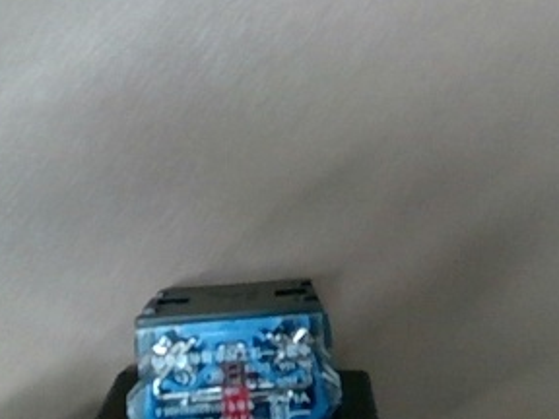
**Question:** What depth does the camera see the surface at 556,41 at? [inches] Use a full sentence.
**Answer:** Seen from the camera, the surface at 556,41 lies at a depth of 6.2 inches.

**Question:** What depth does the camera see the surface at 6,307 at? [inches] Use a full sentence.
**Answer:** Seen from the camera, the surface at 6,307 lies at a depth of 6.2 inches.

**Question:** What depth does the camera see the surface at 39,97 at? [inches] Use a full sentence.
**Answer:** Seen from the camera, the surface at 39,97 lies at a depth of 6.0 inches.

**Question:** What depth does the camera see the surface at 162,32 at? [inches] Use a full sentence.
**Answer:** Seen from the camera, the surface at 162,32 lies at a depth of 6.0 inches.

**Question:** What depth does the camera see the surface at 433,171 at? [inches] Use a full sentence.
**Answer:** Seen from the camera, the surface at 433,171 lies at a depth of 6.3 inches.

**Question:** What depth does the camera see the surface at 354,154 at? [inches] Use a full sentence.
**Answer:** Seen from the camera, the surface at 354,154 lies at a depth of 6.2 inches.

